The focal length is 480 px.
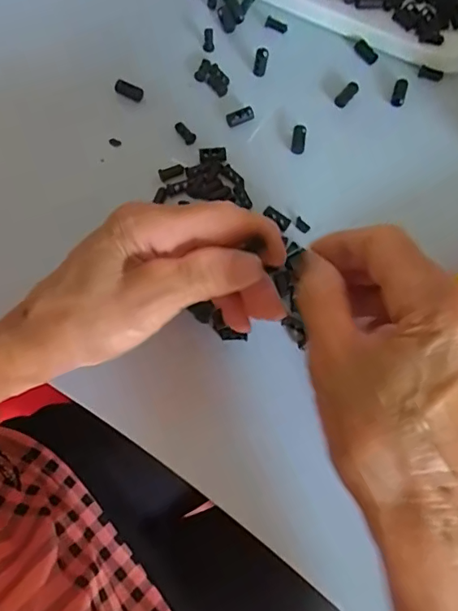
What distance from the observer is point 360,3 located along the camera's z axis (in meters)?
0.348

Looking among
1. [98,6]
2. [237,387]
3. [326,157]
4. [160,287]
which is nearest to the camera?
[160,287]

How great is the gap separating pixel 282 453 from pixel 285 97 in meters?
0.240

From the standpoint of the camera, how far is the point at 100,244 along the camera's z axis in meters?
0.211

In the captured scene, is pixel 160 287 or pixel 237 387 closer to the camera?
pixel 160 287

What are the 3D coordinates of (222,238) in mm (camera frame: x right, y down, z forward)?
(-3, -31, 225)

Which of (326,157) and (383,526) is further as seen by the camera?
(326,157)

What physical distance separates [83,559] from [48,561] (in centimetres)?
5.3

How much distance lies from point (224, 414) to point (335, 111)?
0.723 feet

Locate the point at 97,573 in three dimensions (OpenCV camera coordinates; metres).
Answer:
(-0.093, 0.189, 0.340)

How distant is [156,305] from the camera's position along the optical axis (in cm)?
20.8

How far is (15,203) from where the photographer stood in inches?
20.48

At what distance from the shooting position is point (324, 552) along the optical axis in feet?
0.922

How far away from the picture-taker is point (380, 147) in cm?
33.1

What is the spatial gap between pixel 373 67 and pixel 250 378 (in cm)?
24.1

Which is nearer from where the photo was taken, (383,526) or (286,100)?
(383,526)

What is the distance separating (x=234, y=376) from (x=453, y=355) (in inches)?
5.99

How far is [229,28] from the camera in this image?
13.76 inches

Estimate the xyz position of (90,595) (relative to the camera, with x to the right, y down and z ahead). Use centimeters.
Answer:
(-9.2, 19.2, 31.9)

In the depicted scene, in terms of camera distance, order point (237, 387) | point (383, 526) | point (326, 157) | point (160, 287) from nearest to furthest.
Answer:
point (383, 526) < point (160, 287) < point (237, 387) < point (326, 157)

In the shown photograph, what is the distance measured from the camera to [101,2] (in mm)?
369

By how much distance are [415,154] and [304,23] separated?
0.126 metres

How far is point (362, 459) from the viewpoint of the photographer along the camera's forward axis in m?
0.166
